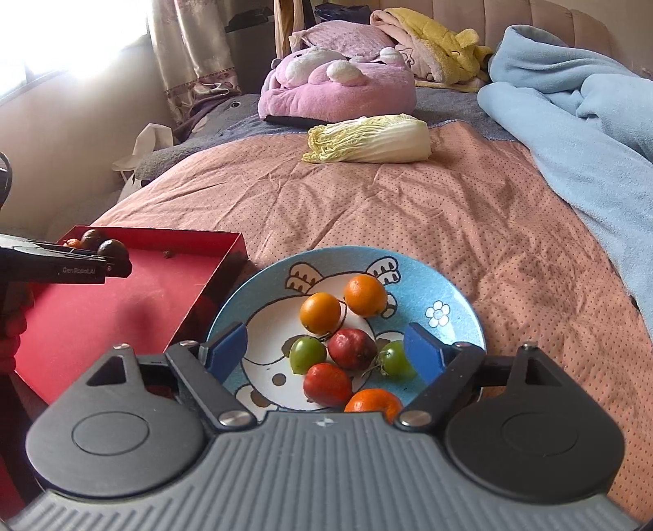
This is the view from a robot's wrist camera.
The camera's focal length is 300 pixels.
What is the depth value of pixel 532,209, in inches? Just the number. 13
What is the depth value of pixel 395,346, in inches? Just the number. 8
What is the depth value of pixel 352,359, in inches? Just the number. 8
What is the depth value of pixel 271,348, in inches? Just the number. 9
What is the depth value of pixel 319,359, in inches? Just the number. 8
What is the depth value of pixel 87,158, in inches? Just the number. 39
